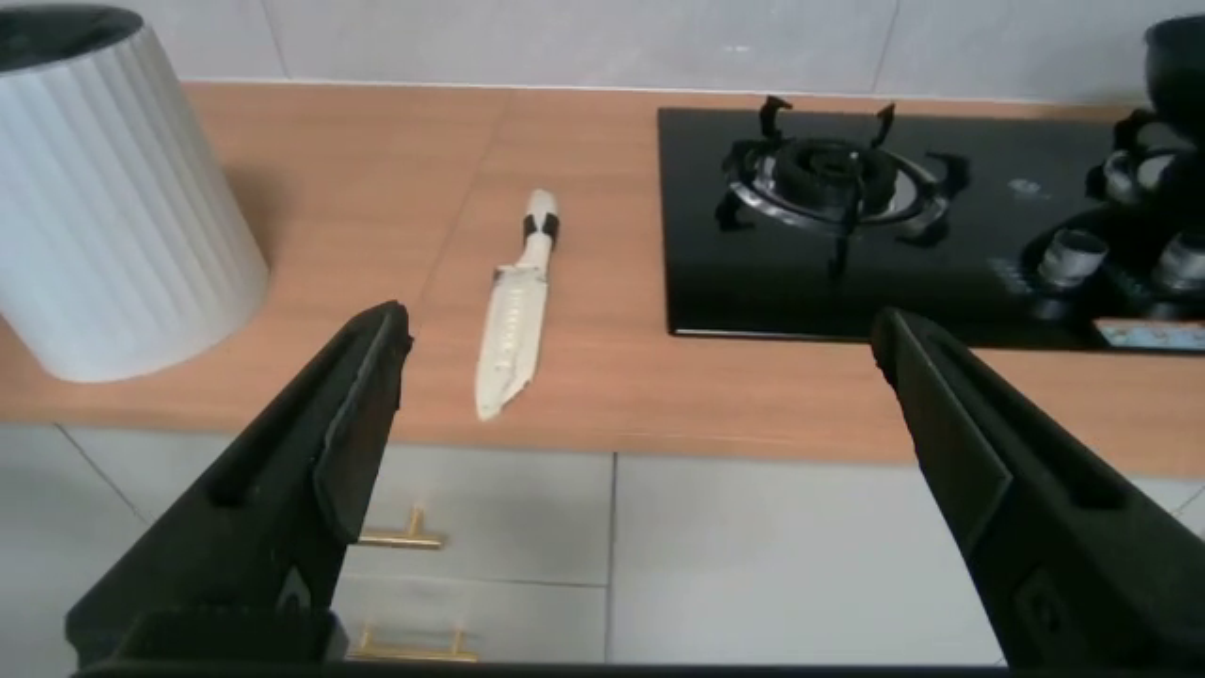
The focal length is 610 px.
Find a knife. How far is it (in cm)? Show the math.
Position in the image: (514, 307)
Endpoints: (489, 301), (545, 310)
Size in pixels = √((545 − 489)² + (310 − 301)²) = 57 px
Actual size ≈ 4.4 cm
Depth = focal length × actual size ÷ size in pixels = 610 × 4.4 ÷ 57 = 47.1 cm
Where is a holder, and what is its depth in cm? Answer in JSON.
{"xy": [113, 191], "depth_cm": 35.9}
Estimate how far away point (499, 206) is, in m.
0.604
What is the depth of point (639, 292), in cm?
50.7
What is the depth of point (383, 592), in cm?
61.3
